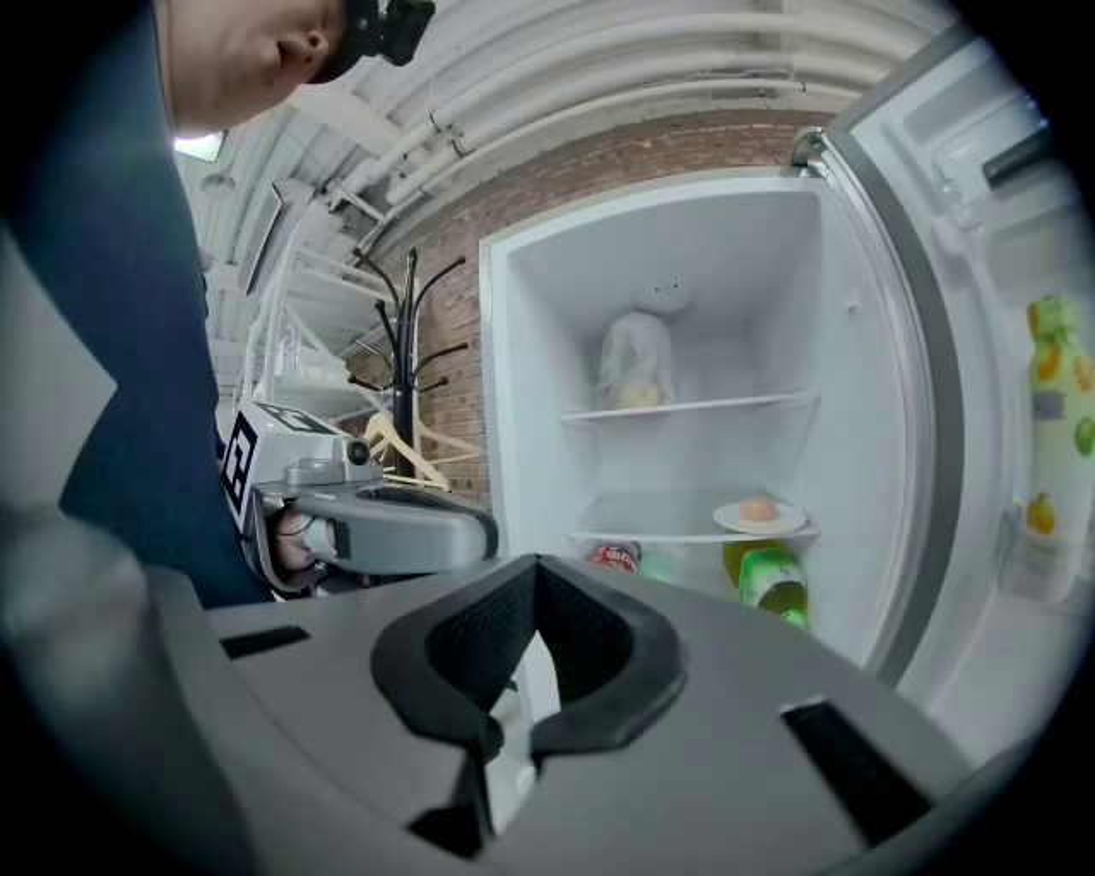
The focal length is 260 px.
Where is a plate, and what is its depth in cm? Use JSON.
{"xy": [728, 515], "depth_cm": 37.5}
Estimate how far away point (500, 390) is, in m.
0.31
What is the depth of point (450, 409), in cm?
110.3
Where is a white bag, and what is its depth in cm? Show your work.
Position in the image: (637, 355)
Endpoints: (630, 314), (638, 406)
Size in the image = √((638 - 630)² + (406 - 314)²) = 92 px
True size ≈ 17.5 cm
Depth = focal length · true size / size in the image = 260 · 17.5 / 92 = 49.5 cm
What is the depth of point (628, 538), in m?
0.39
